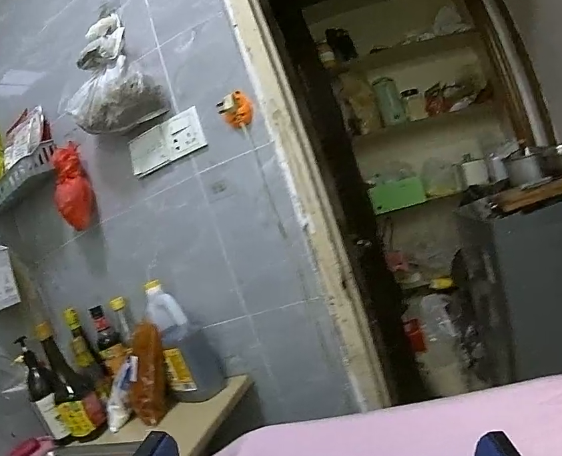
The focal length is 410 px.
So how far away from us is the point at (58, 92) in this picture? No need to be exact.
88 cm

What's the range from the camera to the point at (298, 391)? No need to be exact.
80 cm

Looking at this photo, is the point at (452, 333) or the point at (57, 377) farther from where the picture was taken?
the point at (452, 333)

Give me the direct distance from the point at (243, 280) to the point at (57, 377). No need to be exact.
46 cm

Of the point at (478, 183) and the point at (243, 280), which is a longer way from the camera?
the point at (478, 183)

